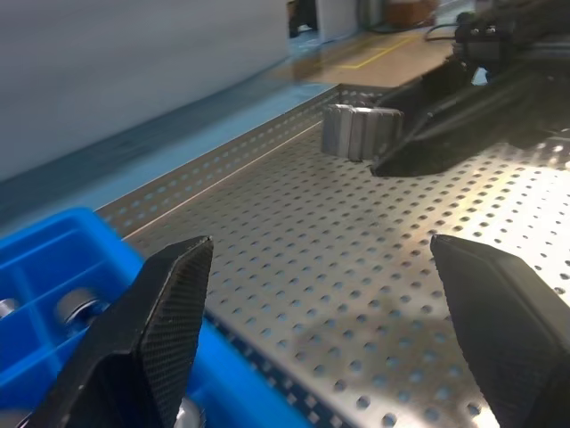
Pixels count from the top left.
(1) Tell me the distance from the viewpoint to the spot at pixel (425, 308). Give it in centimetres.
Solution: 22.8 cm
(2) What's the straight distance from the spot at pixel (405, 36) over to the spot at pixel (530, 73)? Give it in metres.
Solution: 0.928 m
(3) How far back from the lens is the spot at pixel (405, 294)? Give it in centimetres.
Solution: 23.9 cm
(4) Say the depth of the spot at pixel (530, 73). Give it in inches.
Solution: 5.5 in
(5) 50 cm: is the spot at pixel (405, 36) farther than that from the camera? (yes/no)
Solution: yes
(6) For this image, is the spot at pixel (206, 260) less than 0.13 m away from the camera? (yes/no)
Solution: yes
